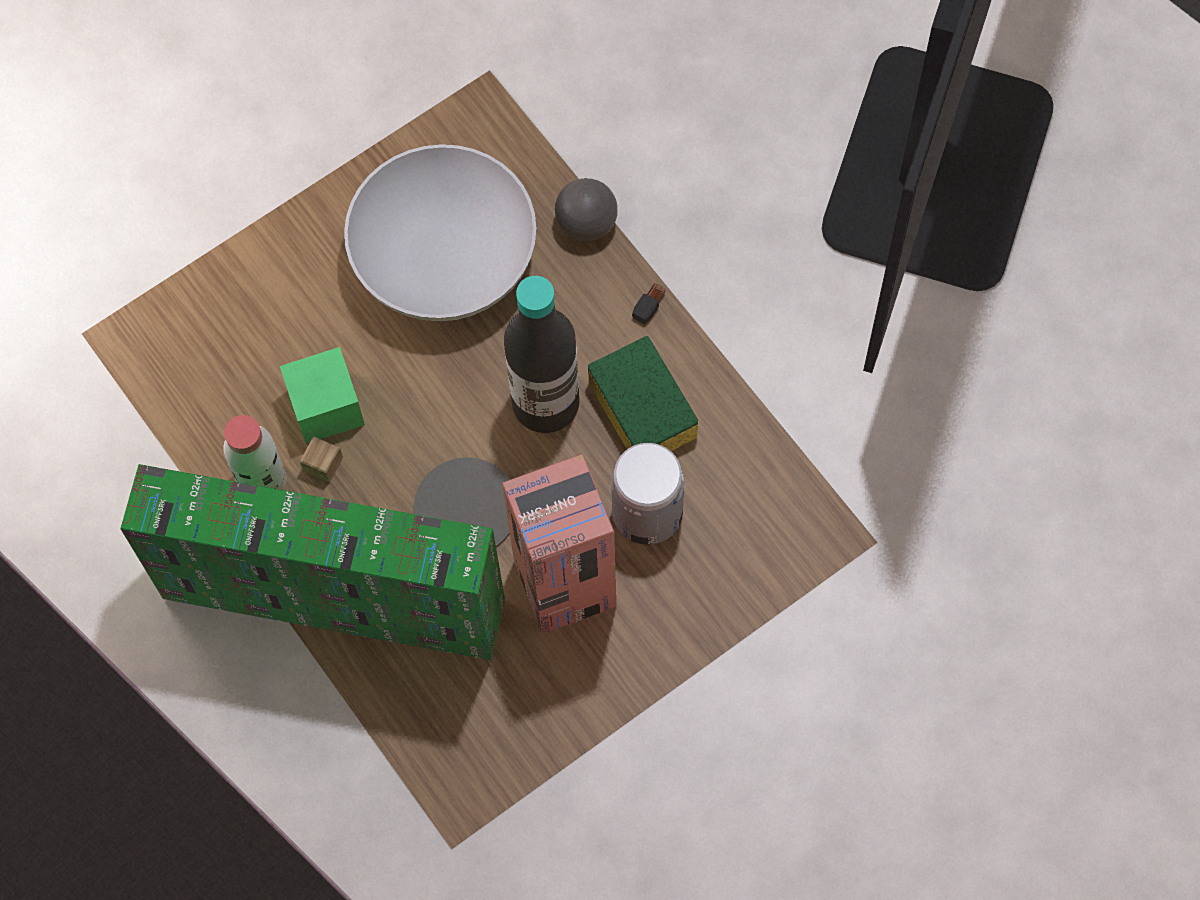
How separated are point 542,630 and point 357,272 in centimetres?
35.8

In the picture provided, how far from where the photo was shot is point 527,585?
2054mm

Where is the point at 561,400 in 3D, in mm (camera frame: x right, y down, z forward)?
(-33, -42, 2097)

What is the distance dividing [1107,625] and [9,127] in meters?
1.096

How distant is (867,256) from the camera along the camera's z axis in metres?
2.204

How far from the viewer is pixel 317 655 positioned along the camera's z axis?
6.845ft

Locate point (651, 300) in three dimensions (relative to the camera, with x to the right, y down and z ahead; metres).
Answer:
(0.046, -0.133, 2.184)

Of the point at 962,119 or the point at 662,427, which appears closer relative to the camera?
the point at 662,427

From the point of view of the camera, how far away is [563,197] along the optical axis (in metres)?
2.184

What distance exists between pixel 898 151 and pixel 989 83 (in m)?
0.112

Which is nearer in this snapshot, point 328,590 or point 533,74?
point 328,590

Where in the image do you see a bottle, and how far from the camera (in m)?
(253,454), 2.047 m

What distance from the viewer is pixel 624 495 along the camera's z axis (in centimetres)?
202.9

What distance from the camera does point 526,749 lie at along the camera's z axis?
6.740ft

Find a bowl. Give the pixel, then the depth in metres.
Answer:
(440, 232), 2.223 metres

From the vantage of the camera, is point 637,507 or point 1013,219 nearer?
point 637,507

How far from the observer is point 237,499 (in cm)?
193.9

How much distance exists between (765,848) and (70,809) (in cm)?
123.2

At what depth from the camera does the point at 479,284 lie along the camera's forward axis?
2202 mm
